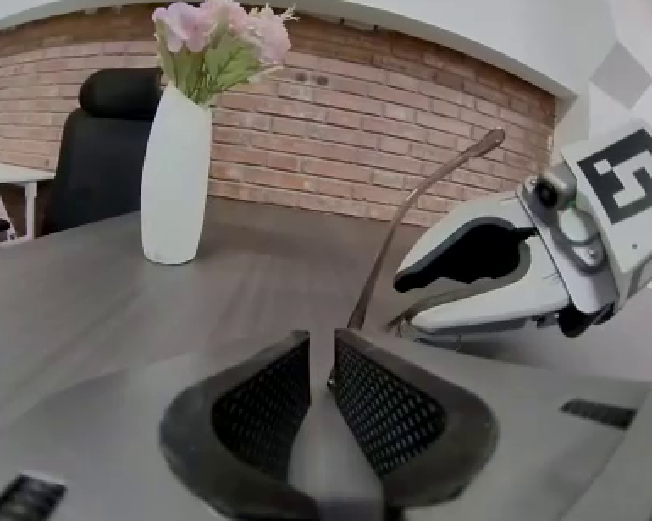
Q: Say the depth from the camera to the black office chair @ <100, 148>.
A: Depth: 23.4 inches.
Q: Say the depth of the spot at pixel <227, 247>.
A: Depth: 14.3 inches.
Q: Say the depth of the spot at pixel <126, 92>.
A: Depth: 21.6 inches.
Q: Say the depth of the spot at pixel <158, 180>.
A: Depth: 8.9 inches.
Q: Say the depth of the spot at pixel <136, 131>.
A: Depth: 23.9 inches.
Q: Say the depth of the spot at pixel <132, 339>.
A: Depth: 6.0 inches.
